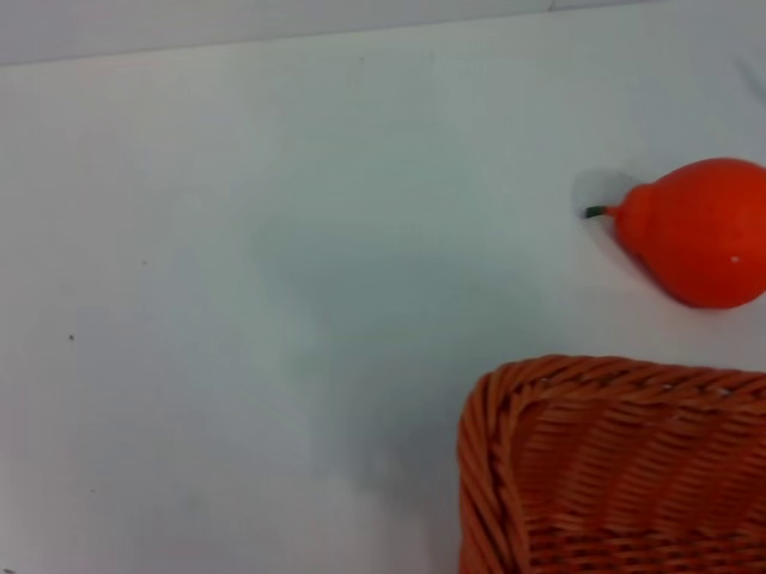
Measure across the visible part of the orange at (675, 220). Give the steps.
True span: about 6.8 cm
Edges: (675, 170), (675, 298)
Span in the image = 298 - 170 = 128 px
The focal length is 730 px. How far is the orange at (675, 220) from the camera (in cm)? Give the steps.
Depth = focal length * true span / span in the image = 730 * 6.8 / 128 = 38.8 cm
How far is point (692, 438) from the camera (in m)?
0.267
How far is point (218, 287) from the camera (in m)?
0.311
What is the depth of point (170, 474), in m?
0.260
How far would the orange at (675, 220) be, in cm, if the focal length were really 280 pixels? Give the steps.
Depth = focal length * true span / span in the image = 280 * 6.8 / 128 = 14.9 cm
